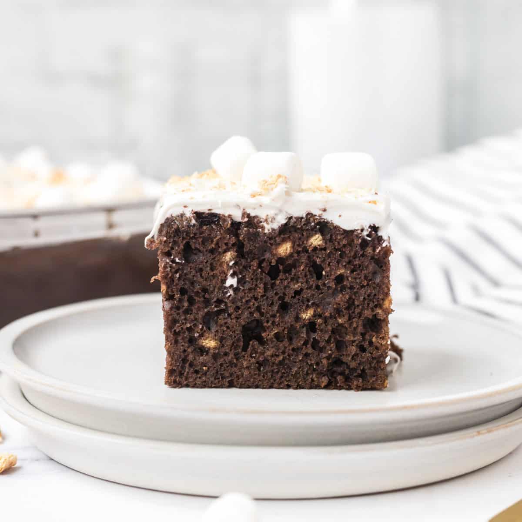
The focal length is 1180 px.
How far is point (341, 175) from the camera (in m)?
0.286
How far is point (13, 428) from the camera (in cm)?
28.8
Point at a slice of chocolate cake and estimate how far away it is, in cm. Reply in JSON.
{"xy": [276, 274], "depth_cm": 27.9}
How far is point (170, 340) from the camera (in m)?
0.281
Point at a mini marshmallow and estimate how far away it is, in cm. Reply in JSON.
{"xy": [273, 168], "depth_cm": 27.8}
